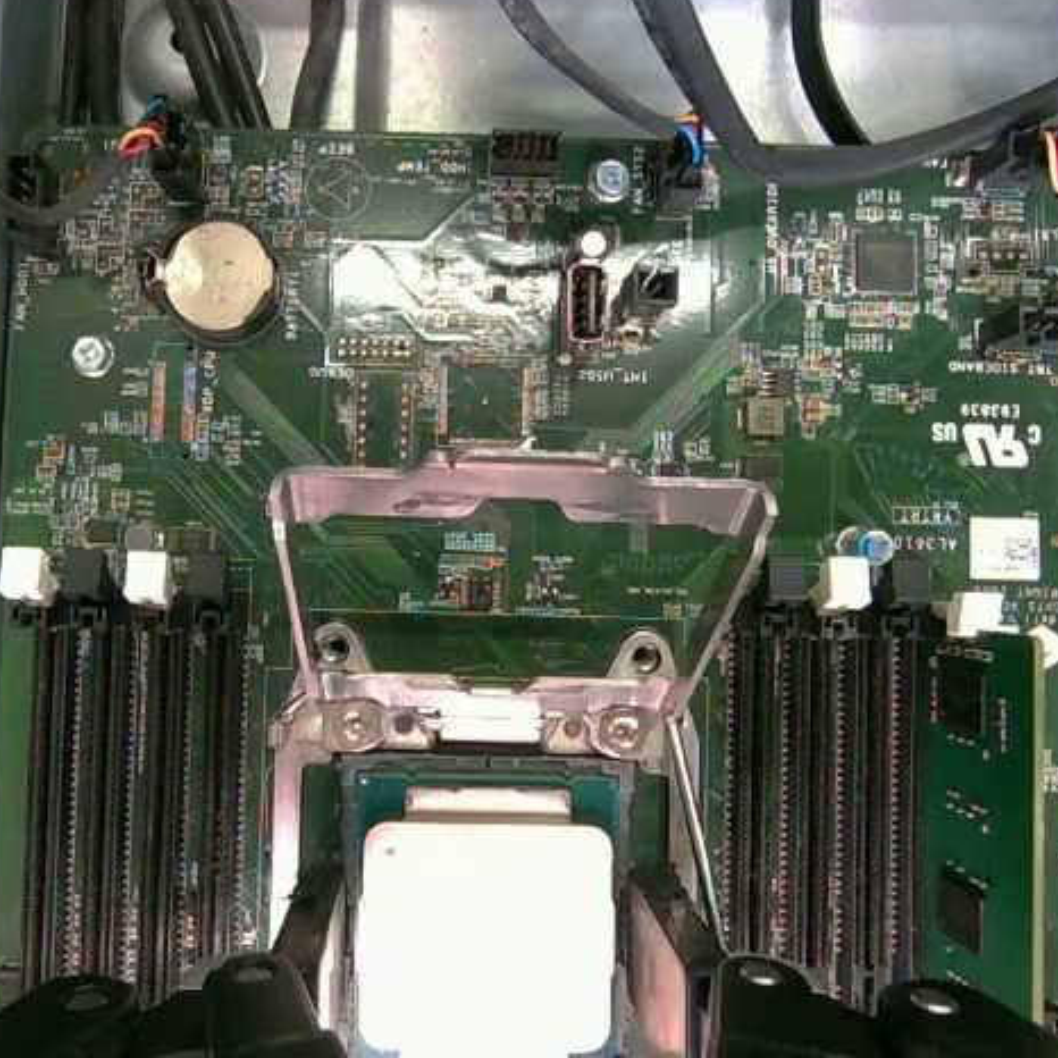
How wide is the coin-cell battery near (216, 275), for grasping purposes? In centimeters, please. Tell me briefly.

The width of the coin-cell battery near (216, 275) is 2.2 cm.

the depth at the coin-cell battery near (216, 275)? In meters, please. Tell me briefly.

The depth of the coin-cell battery near (216, 275) is 0.160 m.

